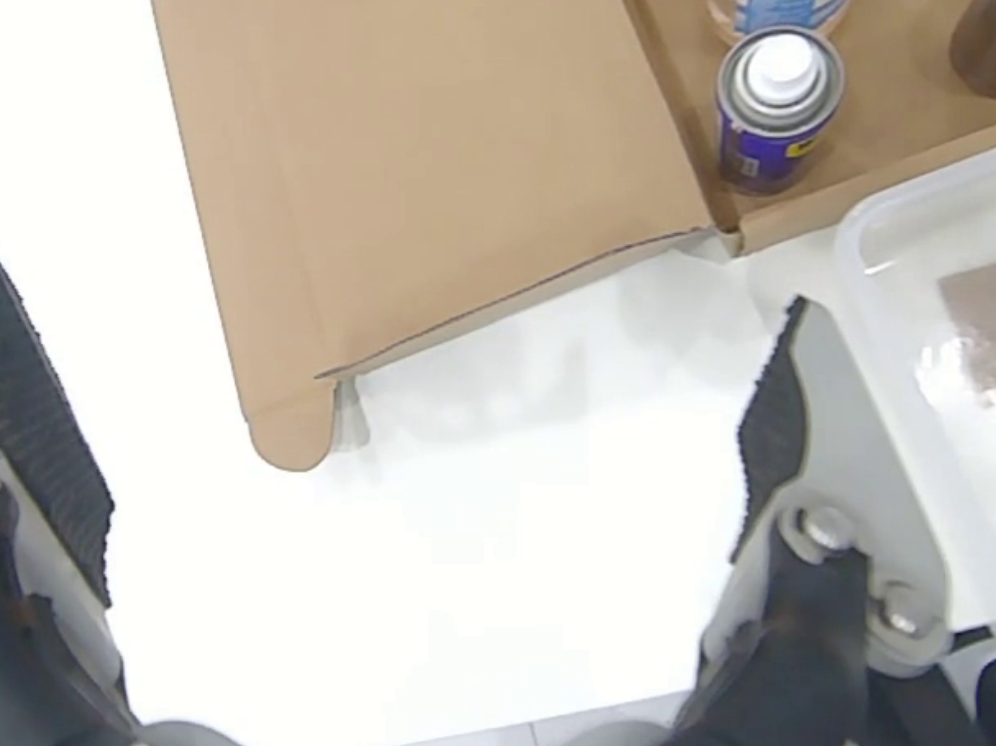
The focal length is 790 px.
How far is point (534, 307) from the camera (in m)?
0.40
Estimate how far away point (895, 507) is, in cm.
9.3
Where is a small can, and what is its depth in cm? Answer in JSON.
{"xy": [780, 86], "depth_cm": 27.9}
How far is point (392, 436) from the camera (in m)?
0.42
